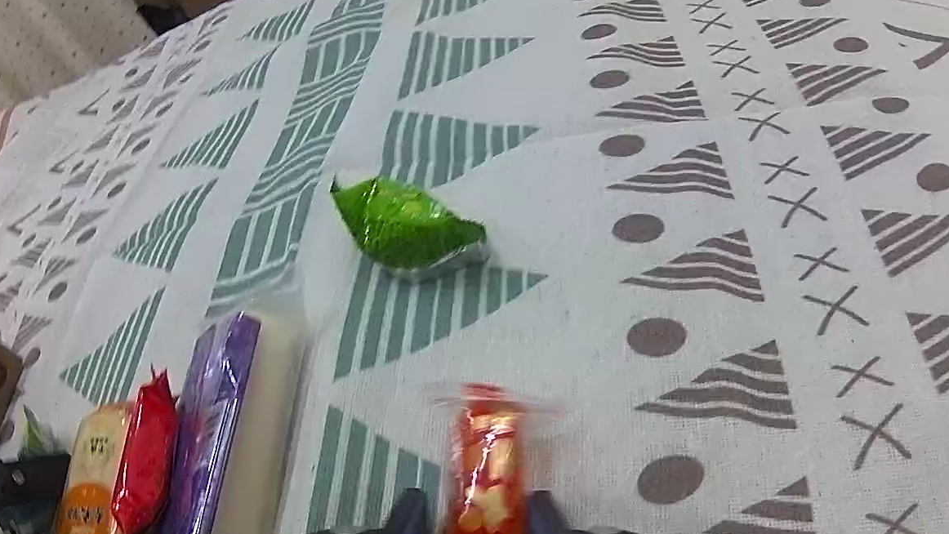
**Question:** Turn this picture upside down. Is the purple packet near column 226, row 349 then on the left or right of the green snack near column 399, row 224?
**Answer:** Right.

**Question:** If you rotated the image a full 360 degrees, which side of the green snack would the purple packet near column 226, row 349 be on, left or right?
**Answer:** Left.

